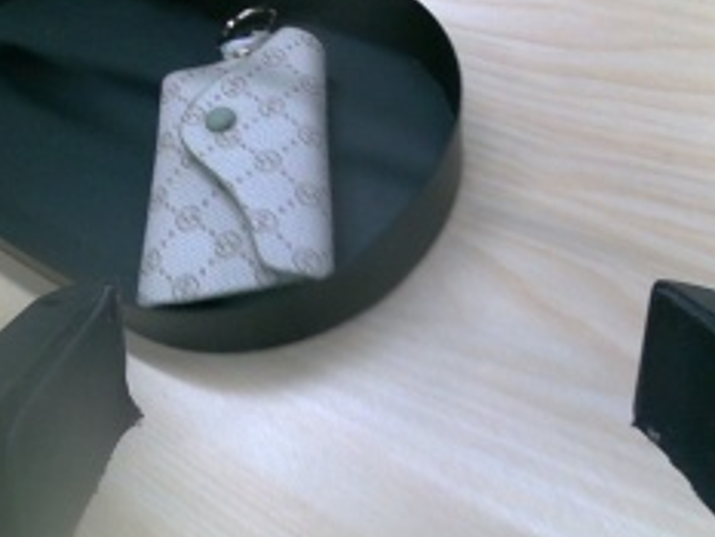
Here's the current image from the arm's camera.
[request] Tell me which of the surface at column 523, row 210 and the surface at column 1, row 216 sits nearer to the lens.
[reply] The surface at column 523, row 210.
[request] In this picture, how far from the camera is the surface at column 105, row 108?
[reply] 0.28 m.
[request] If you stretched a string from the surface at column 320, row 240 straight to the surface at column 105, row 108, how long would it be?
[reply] 0.14 m.
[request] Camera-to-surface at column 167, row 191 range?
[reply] 0.22 m.
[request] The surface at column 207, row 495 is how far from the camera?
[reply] 0.19 m.
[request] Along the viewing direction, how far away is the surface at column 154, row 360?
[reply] 0.21 m.
